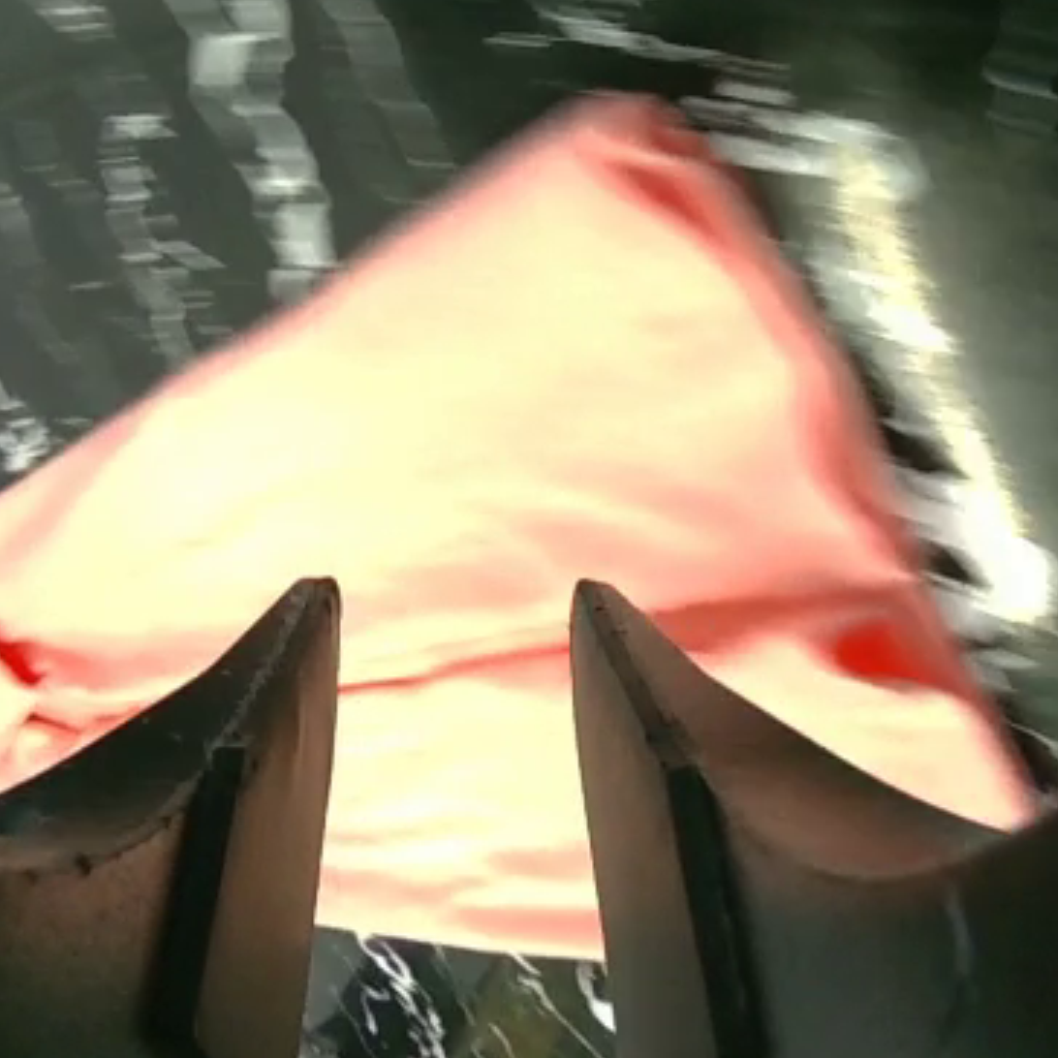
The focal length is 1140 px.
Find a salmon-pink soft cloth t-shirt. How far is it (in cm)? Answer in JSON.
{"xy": [574, 379], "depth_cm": 24.4}
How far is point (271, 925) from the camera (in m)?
0.097
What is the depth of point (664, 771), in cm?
8.5
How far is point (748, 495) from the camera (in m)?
0.230
